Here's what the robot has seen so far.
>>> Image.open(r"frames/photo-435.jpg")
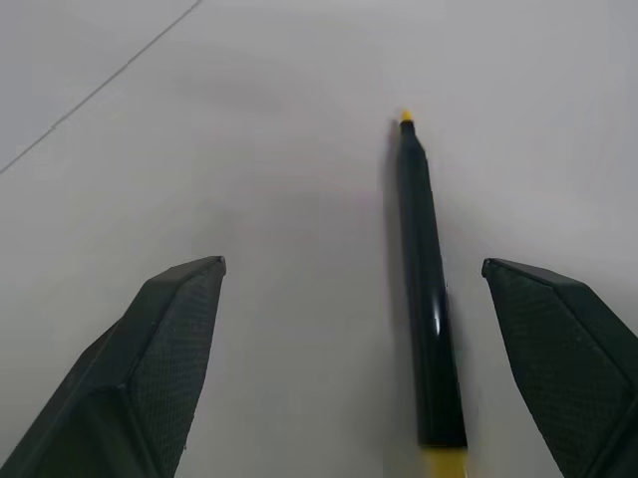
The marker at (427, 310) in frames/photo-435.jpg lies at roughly 10.8 centimetres from the camera.
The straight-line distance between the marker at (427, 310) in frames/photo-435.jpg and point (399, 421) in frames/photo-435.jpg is 3.0 centimetres.
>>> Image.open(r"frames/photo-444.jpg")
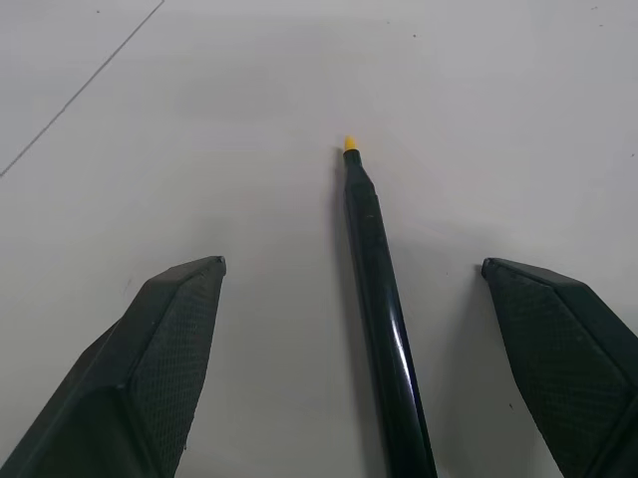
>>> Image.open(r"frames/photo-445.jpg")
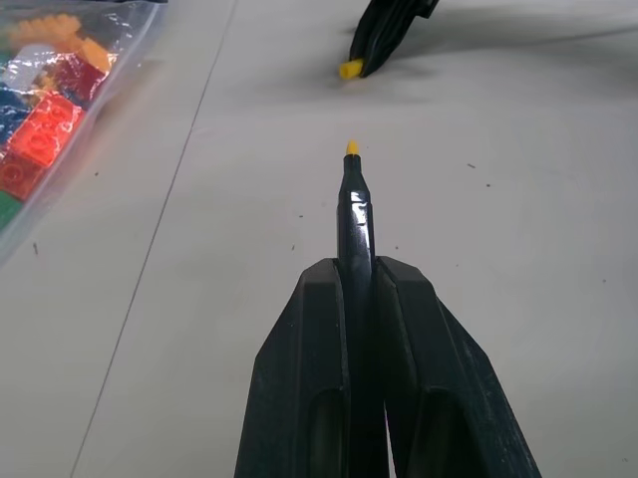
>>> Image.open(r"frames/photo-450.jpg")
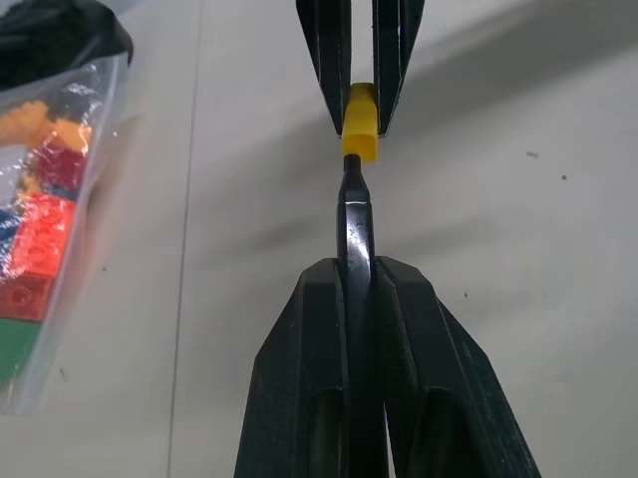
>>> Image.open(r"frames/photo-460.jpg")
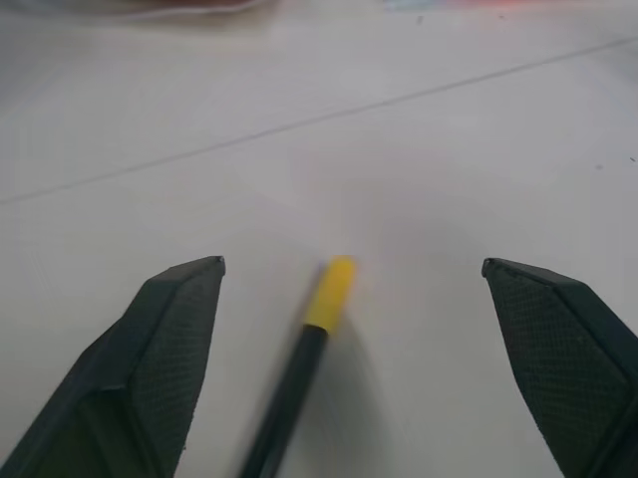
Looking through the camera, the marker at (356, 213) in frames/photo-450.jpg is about 9.8 centimetres away.
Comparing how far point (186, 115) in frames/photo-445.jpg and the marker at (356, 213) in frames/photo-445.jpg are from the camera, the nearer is the marker at (356, 213) in frames/photo-445.jpg.
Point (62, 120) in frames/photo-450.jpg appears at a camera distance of 34.6 centimetres.
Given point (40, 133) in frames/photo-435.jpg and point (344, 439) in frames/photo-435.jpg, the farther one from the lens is point (40, 133) in frames/photo-435.jpg.
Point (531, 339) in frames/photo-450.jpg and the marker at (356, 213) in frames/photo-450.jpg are 10.5 centimetres apart.
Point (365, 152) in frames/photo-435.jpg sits 13.7 centimetres from the camera.
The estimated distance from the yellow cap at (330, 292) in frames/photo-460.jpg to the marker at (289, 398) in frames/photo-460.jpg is 4.4 centimetres.
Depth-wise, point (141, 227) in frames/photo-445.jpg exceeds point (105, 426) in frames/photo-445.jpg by 8.1 centimetres.
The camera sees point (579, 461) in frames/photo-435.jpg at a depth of 6.5 centimetres.
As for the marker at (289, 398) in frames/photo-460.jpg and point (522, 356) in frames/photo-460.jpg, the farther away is the marker at (289, 398) in frames/photo-460.jpg.
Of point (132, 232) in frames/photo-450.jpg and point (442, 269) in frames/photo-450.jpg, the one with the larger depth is point (132, 232) in frames/photo-450.jpg.
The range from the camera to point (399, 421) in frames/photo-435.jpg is 10.0 centimetres.
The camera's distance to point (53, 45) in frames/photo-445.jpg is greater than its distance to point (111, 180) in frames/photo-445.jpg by 4.8 centimetres.
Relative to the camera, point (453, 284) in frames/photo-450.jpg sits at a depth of 17.8 centimetres.
